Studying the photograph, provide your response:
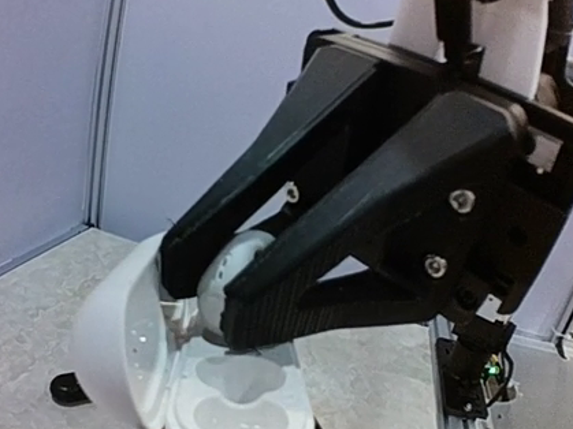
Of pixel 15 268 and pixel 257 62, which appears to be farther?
pixel 257 62

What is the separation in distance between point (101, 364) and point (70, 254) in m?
0.807

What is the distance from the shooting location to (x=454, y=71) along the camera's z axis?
0.127m

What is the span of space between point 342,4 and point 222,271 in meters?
0.754

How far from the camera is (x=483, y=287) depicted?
5.07 inches

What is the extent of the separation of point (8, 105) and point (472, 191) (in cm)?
73.8

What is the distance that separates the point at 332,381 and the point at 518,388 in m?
0.326

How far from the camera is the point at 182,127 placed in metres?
0.884

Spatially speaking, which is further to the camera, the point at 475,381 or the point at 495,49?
the point at 475,381

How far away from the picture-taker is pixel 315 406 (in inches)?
22.28

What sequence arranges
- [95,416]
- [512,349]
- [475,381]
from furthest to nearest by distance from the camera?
[512,349] → [475,381] → [95,416]

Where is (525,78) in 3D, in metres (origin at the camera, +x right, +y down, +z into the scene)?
(0.071, -0.038, 0.121)

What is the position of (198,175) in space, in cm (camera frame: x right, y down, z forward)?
(-17.2, -7.7, 90.5)

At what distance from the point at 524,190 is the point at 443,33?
49 mm

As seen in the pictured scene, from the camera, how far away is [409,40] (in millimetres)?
139

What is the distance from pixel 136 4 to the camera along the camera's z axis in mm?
833

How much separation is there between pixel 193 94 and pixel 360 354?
55.9 cm

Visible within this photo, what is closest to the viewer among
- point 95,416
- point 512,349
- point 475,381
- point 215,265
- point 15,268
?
point 215,265

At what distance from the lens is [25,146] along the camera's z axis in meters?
0.703

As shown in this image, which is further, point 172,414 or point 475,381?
point 475,381

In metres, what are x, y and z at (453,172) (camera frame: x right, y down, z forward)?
(0.035, -0.008, 0.094)

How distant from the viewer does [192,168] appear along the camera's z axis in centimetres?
90.3

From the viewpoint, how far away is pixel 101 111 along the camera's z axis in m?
0.895
